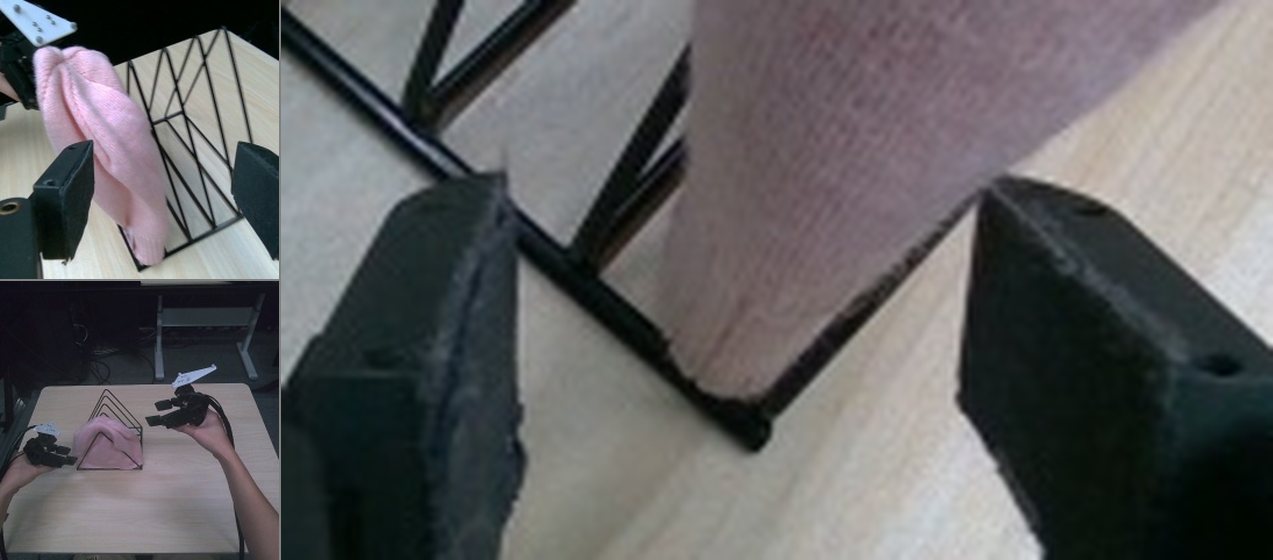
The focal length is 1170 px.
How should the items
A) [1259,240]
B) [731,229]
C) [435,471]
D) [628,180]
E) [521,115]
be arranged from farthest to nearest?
1. [1259,240]
2. [521,115]
3. [628,180]
4. [731,229]
5. [435,471]

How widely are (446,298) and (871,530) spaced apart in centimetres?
9.7

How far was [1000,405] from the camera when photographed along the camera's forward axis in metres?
0.102

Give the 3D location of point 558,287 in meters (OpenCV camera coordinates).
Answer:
(-0.031, 0.001, 0.163)

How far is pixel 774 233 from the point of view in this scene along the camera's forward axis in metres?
0.107

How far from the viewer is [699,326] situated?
0.131m

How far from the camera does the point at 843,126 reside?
92 millimetres

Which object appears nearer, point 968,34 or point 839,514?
point 968,34

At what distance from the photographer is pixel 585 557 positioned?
6.09 inches

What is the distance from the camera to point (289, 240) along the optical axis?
0.157 meters

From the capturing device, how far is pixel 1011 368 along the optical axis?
100 millimetres

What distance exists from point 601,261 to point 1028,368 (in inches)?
3.19

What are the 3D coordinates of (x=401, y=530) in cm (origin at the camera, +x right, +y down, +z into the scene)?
(-2.4, 1.6, 7.3)

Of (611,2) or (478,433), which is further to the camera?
(611,2)

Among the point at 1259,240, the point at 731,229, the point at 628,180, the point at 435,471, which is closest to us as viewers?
the point at 435,471

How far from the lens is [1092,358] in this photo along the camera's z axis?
0.086 m

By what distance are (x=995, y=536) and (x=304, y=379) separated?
0.385 feet

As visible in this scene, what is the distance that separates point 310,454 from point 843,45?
0.047 m

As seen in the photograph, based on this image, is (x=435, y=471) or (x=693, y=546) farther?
(x=693, y=546)

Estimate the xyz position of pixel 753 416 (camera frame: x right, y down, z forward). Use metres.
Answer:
(-0.004, 0.018, 0.161)

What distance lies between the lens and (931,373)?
0.565 feet

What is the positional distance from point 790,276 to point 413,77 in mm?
70

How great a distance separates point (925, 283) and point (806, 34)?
0.092 meters
